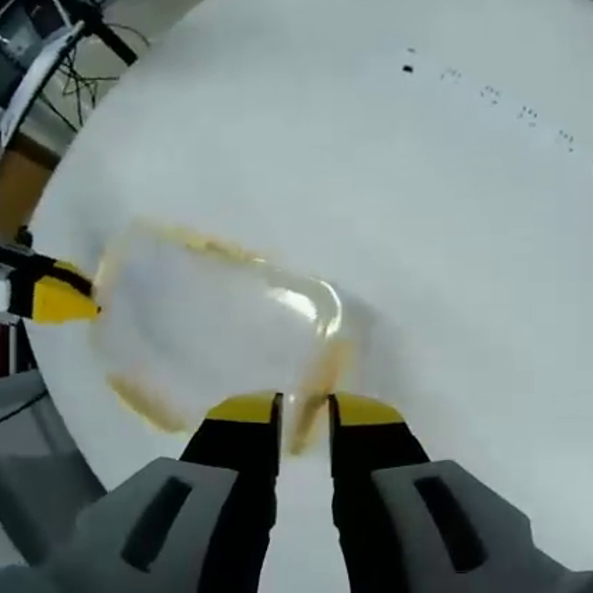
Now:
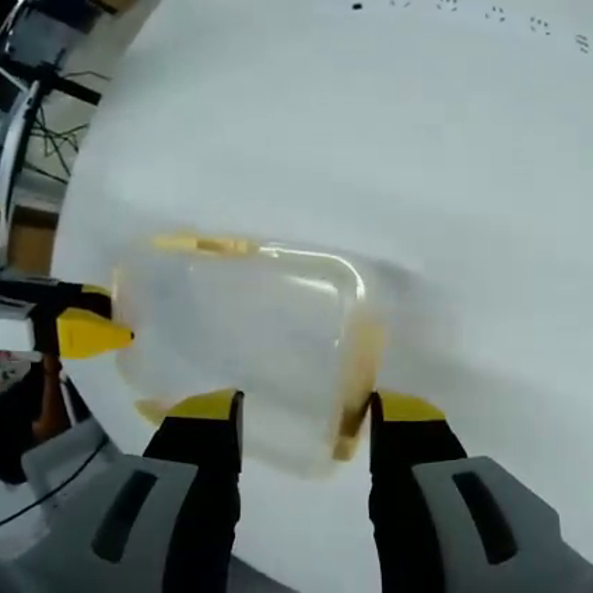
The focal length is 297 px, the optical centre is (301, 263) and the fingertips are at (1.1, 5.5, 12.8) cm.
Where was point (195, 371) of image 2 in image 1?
[162, 354]
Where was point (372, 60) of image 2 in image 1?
[400, 122]
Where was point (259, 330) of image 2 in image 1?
[233, 329]
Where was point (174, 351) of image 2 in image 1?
[146, 331]
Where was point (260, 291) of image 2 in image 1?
[240, 295]
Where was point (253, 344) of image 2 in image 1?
[225, 341]
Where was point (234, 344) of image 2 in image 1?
[207, 337]
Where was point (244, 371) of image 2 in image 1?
[211, 362]
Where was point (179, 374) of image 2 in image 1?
[146, 354]
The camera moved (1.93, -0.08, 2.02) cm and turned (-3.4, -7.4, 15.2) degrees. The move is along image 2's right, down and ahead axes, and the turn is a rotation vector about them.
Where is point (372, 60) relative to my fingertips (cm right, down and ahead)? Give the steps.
Same point in image 1: (400, 122)
Lens distortion: too large to triangulate
Estimated depth ≈ 18.1 cm
Right of the camera ≈ 5.4 cm
Down from the camera ≈ -15.3 cm
From the fingertips = (right, down, depth) - fingertips = (5.4, -15.3, 18.1) - (1.1, 5.5, 12.8) = (4.3, -20.8, 5.3) cm
Would closing now pinch that exact spot? no
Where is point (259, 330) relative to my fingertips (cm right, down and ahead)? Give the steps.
Same point in image 1: (233, 329)
Lens distortion: small
With the camera's turn undone = (233, 329) rotated by (3.4, 7.4, -15.2) degrees = (289, 320)
Shift in x = 289 - 259 = 30 px
Pixels from centre = 289 - 301 = -12 px
Depth = (focal length × move right - pixels from centre × move ahead) / shift = (297 × 1.93 - (-12) × 2.02) / 30 = (573.21 - (-24.24)) / 30 = 597.45 / 30 = 19.9 cm
Right of the camera = (x - centre x) × depth / focal length = (259 - 301) × 19.9 / 297 = -2.8 cm
Down from the camera = (y - centre y) × depth / focal length = (330 - 263) × 19.9 / 297 = 4.5 cm
From the fingertips = (right, down, depth) - fingertips = (-2.8, 4.5, 19.9) - (1.1, 5.5, 12.8) = (-3.9, -1.0, 7.1) cm
Would closing now pinch that exact spot? no
